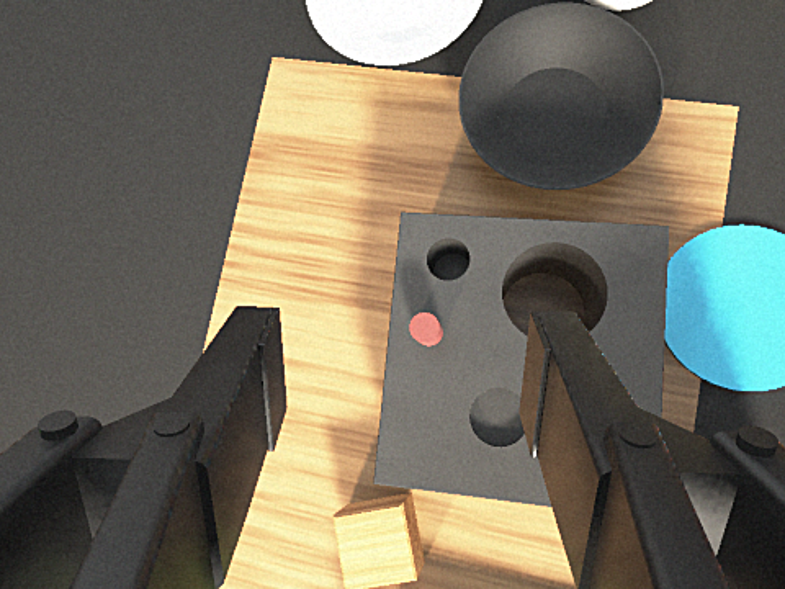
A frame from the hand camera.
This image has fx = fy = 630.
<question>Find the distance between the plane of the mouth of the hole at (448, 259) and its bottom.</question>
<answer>0.033 metres</answer>
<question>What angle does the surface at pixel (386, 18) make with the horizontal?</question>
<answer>0 degrees</answer>
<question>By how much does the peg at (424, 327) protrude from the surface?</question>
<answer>0.019 metres</answer>
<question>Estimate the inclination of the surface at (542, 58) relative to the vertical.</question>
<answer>47 degrees</answer>
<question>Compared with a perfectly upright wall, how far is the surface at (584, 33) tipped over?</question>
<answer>39 degrees</answer>
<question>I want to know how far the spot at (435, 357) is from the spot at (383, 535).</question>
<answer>0.097 metres</answer>
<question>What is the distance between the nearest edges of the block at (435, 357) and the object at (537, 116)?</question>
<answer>0.027 metres</answer>
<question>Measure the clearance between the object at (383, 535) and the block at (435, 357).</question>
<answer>0.013 metres</answer>
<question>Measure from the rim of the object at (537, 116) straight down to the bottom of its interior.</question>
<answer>0.027 metres</answer>
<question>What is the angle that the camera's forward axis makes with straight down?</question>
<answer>13 degrees</answer>
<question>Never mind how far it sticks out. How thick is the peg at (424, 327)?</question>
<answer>0.013 metres</answer>
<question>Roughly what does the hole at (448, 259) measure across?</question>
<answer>0.020 metres</answer>
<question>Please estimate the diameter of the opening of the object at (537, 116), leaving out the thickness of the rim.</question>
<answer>0.102 metres</answer>
